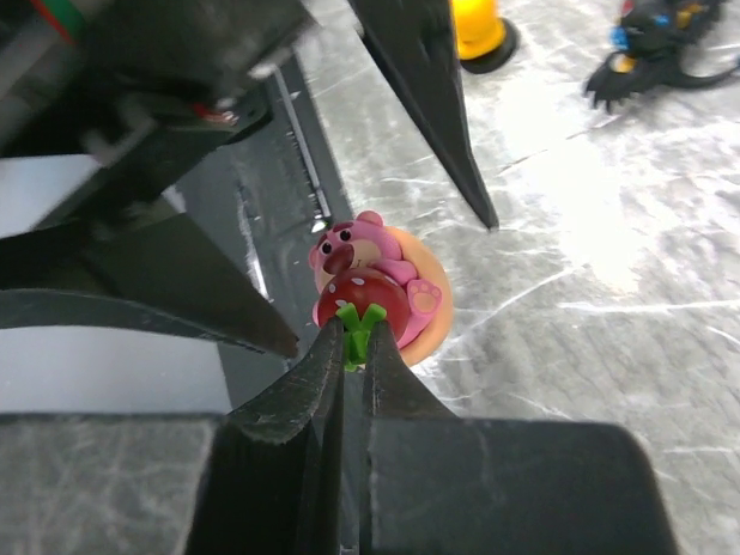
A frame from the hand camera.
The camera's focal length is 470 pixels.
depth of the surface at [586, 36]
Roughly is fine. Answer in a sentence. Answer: The camera is 314 millimeters from the surface at [586, 36].
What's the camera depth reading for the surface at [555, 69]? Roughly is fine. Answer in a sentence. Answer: The camera is 318 millimeters from the surface at [555, 69].
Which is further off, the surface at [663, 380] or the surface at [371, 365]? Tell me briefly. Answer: the surface at [663, 380]
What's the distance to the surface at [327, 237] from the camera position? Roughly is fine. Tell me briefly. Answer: 182 millimeters or so.
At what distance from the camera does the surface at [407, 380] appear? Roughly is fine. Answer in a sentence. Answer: The camera is 94 millimeters from the surface at [407, 380].
